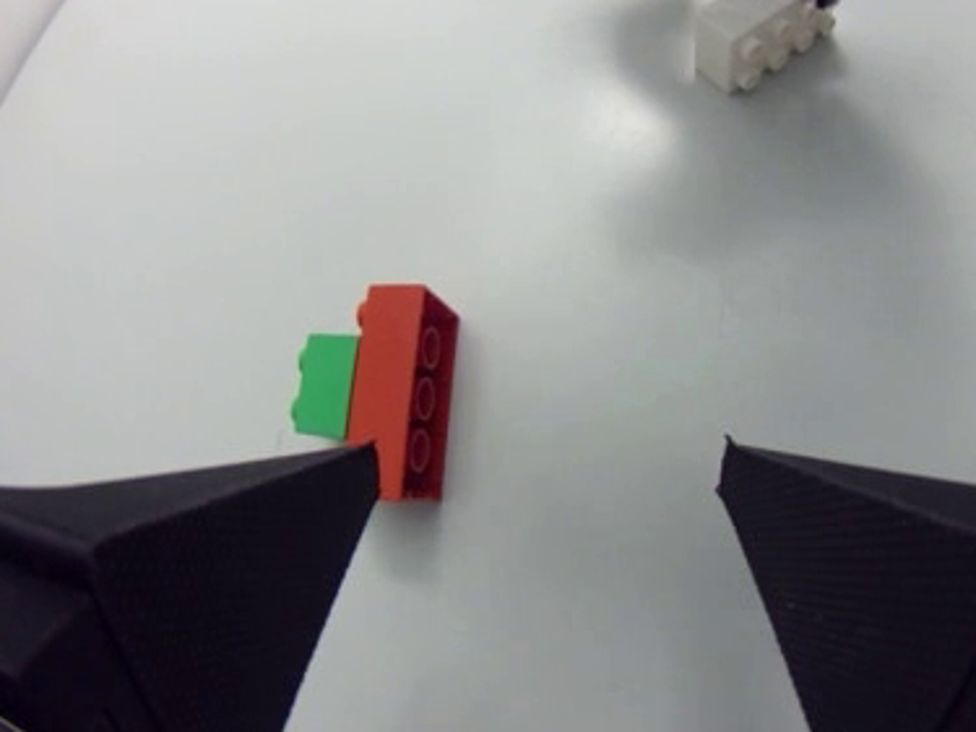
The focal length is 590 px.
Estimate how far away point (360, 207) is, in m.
0.225
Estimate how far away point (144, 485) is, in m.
0.062
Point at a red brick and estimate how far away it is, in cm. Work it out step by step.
Location: (412, 389)
Endpoints: (389, 502), (412, 284)
Size in the image = sqrt((412 - 389)**2 + (502 - 284)**2) = 219 px
Actual size ~ 6.3 cm
Depth = focal length * actual size / size in the image = 590 * 6.3 / 219 = 17.0 cm
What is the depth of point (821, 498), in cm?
7.4
